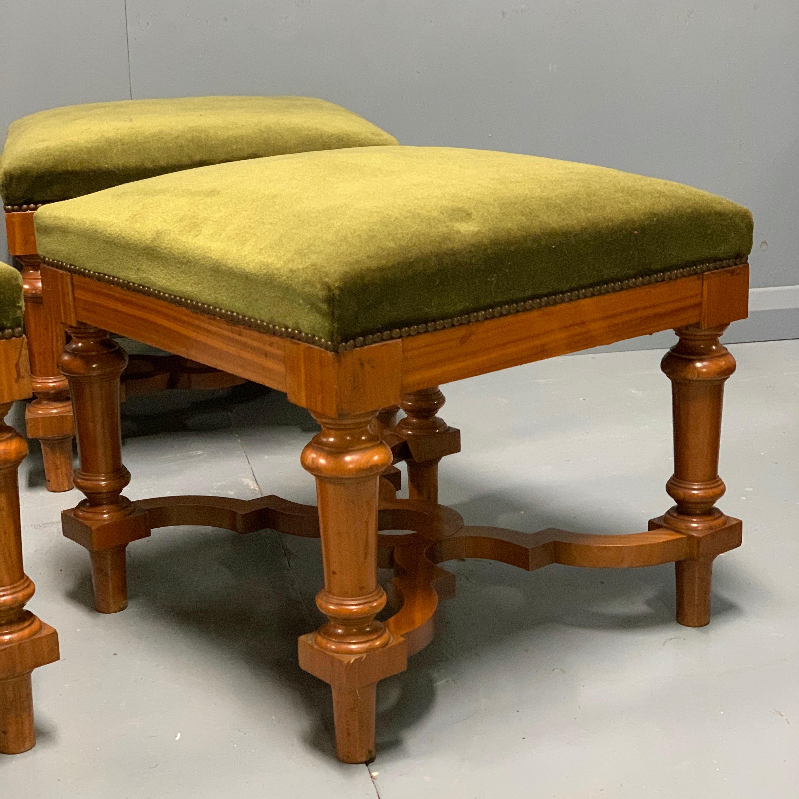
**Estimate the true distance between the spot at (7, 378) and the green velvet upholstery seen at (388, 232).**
0.38 metres

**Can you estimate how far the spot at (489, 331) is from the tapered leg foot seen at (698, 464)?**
0.37 metres

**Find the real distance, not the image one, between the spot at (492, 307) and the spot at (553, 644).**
0.45 metres

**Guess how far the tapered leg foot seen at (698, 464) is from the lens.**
1.93 metres

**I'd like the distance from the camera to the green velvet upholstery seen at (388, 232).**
1.59 metres

